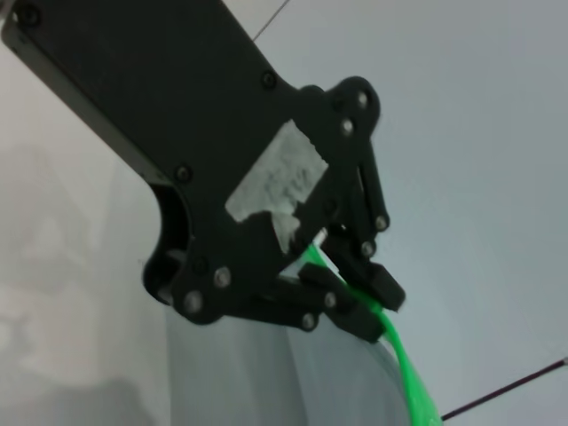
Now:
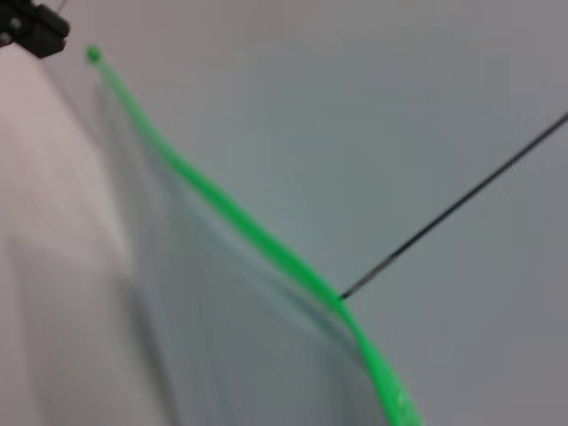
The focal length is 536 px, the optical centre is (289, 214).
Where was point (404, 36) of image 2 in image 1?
out of view
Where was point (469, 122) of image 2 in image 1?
out of view
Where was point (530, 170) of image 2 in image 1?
out of view
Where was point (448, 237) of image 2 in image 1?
out of view
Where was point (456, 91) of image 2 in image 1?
out of view
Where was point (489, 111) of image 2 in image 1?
out of view
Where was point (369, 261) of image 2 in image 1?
out of view
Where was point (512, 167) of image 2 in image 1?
out of view
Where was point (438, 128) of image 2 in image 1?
out of view
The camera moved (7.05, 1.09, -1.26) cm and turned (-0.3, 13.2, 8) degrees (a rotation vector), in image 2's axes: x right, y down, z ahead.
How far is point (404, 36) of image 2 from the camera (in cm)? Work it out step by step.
Same point in image 1: out of view, so can't triangulate
Depth by eye ~ 41.3 cm
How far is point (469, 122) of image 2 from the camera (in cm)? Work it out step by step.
Same point in image 1: out of view, so can't triangulate
Depth by eye ~ 38.8 cm
